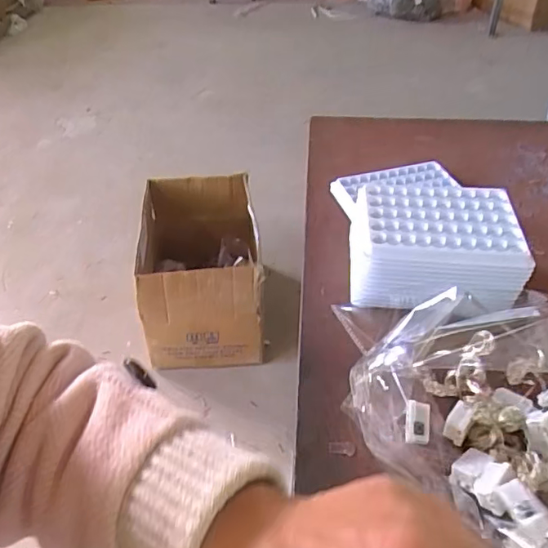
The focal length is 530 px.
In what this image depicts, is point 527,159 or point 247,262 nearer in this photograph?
point 527,159

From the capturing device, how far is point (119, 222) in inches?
62.10

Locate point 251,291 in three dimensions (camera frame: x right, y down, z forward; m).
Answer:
(-0.048, 0.034, 1.098)

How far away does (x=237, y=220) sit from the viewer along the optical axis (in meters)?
1.402

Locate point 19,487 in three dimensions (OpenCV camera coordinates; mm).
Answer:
(-144, 120, 294)

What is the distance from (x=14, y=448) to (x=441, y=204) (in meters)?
0.381

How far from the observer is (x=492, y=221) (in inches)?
18.20

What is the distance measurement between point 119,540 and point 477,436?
9.64 inches

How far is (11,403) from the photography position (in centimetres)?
29.7

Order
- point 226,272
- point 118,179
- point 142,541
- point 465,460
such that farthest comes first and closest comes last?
point 118,179 → point 226,272 → point 465,460 → point 142,541

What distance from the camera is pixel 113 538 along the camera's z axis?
0.263 m

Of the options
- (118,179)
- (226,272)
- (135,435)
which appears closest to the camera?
(135,435)

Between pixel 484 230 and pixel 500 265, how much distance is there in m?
0.037

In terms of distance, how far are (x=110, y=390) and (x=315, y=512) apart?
0.440 ft

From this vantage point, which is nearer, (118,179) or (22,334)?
(22,334)

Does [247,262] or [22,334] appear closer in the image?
[22,334]

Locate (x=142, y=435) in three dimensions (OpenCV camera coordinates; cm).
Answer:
(-6.8, 8.3, 27.3)

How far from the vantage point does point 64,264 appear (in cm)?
158.1

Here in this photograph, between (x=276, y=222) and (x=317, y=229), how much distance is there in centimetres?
143.1

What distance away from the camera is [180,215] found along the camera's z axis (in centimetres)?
141.3

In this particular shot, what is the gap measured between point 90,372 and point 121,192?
153.1 cm

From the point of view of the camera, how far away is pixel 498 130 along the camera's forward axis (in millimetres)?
724

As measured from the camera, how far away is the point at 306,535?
227 millimetres
